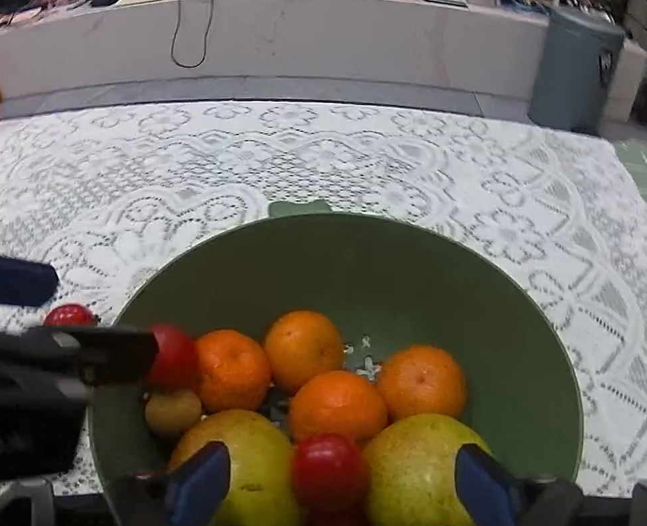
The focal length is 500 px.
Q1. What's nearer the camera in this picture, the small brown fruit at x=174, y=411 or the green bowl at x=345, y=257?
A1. The nearer one is the small brown fruit.

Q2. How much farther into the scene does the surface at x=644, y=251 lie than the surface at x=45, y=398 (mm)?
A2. It's 298 mm deeper.

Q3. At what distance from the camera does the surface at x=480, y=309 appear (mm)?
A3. Approximately 237 mm.

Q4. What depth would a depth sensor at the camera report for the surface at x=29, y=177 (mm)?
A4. The depth is 455 mm.

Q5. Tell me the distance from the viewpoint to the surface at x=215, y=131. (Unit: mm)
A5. Estimated at 502 mm.

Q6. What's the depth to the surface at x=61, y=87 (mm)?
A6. It's roughly 1703 mm from the lens.

